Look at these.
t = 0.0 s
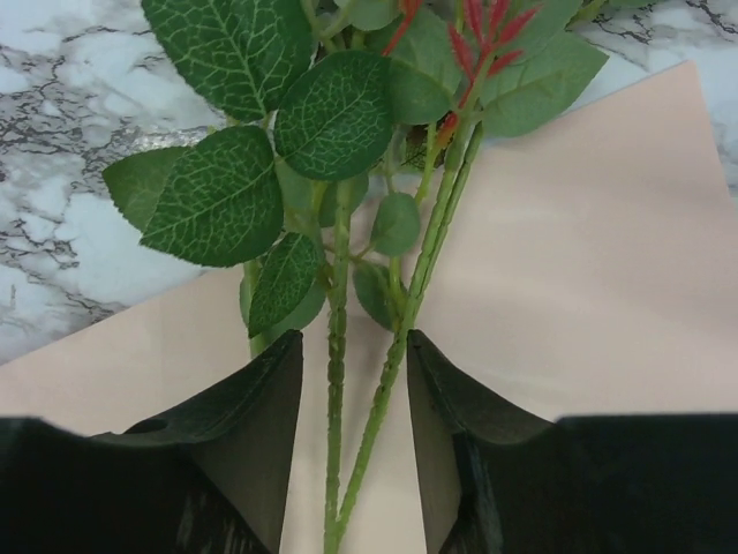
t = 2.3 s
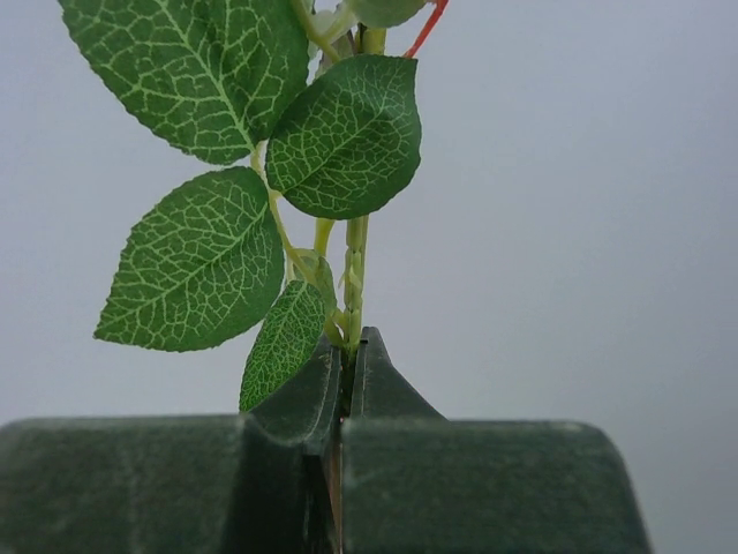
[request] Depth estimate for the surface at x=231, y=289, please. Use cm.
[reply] 8.7
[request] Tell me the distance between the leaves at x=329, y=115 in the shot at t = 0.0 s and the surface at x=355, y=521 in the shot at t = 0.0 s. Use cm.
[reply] 16.5
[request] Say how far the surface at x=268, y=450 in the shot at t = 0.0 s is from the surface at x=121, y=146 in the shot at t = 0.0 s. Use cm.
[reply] 13.4
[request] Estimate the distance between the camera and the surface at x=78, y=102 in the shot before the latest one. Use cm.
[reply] 16.6
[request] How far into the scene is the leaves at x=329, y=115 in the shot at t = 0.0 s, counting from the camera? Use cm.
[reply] 11.7
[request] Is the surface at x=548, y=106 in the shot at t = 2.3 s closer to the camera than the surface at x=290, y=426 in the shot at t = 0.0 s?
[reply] No.
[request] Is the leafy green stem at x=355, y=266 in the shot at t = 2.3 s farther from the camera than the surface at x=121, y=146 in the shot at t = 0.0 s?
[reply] No.
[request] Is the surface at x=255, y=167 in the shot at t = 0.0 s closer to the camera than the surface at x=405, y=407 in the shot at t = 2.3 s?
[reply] No.
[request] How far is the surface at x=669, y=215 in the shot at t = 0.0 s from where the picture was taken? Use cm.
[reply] 16.8
